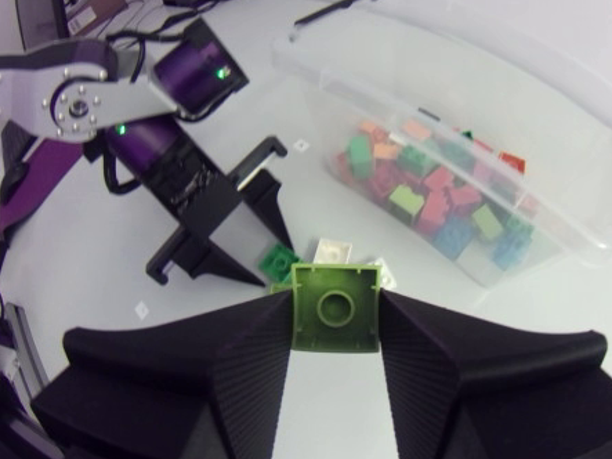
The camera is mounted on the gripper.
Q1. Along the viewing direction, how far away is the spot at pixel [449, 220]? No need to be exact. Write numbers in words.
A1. Twenty-three centimetres.

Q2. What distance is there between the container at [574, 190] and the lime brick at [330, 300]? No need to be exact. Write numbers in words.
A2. Twenty-seven centimetres.

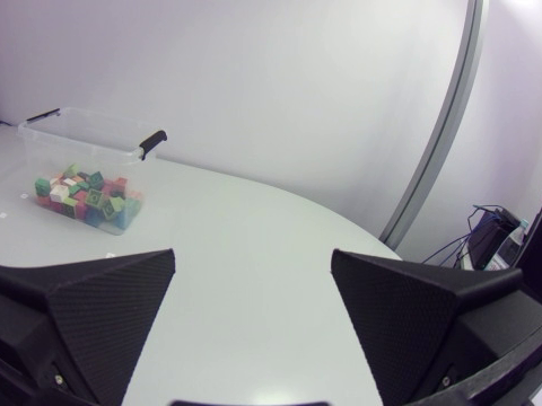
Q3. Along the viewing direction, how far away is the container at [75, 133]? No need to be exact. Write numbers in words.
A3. Forty-five centimetres.

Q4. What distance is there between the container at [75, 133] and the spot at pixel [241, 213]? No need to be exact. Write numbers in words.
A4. Forty-six centimetres.

